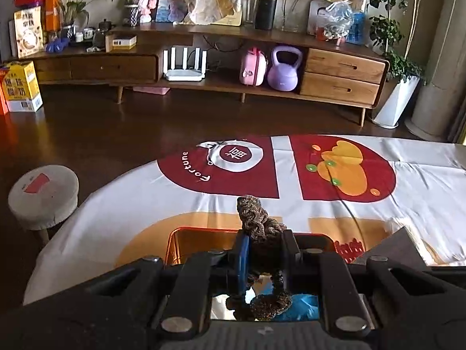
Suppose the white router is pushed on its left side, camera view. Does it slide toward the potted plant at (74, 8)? No.
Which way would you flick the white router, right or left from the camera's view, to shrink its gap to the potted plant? Left.
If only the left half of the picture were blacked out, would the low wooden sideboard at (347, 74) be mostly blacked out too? No.
